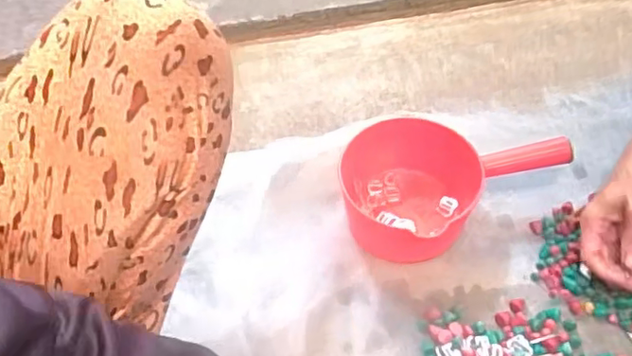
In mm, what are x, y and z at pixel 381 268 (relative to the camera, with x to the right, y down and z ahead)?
(72, 99, 661)

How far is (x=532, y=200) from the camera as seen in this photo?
2.296ft

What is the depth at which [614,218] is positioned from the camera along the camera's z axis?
60.1 centimetres

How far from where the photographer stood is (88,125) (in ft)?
1.11

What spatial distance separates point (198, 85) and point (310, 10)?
77.6cm

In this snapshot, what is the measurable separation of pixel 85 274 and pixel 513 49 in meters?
0.90

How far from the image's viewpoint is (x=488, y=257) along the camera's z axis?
0.66 metres

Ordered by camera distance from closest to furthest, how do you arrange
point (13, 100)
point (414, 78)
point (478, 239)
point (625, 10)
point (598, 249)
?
point (13, 100) → point (598, 249) → point (478, 239) → point (414, 78) → point (625, 10)

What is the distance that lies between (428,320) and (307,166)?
0.23 m

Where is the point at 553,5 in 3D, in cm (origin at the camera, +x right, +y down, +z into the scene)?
(45.2, -32.8, 114.8)

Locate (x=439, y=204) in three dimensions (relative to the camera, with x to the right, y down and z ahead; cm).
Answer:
(14.4, 3.0, 70.3)

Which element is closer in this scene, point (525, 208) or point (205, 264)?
point (205, 264)

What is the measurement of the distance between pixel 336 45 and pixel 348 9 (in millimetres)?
70

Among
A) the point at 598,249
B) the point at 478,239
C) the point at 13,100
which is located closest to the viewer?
the point at 13,100

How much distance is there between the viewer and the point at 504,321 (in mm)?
607

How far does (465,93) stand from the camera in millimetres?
1009

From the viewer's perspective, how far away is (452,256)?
2.200ft

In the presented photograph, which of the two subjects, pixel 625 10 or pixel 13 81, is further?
pixel 625 10

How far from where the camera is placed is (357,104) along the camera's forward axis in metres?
1.00

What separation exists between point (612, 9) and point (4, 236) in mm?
1145

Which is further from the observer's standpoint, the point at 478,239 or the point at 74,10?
the point at 478,239

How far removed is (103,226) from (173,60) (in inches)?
4.11

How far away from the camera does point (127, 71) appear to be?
0.34 metres
